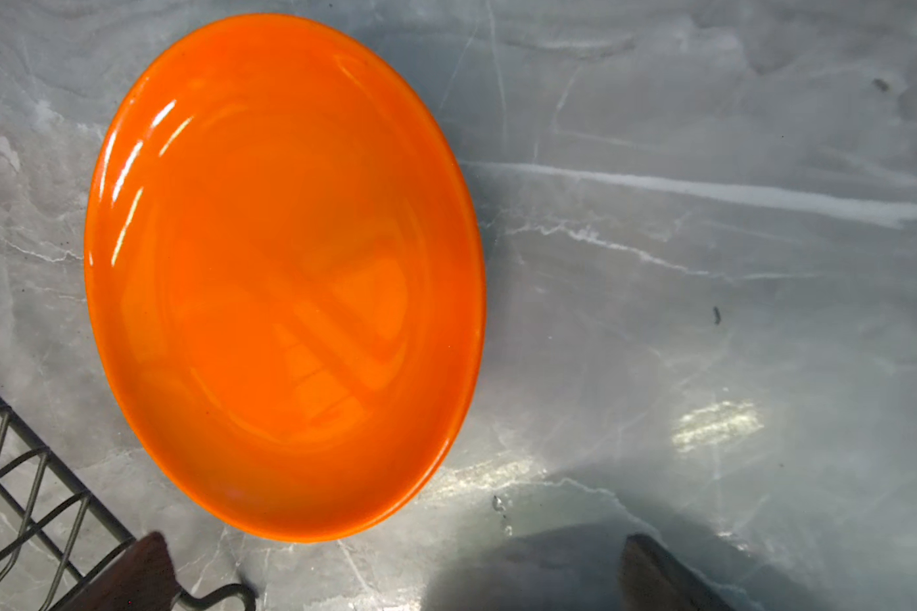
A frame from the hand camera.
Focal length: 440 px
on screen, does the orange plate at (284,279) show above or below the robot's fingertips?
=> above
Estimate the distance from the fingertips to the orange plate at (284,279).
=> 3.6 inches
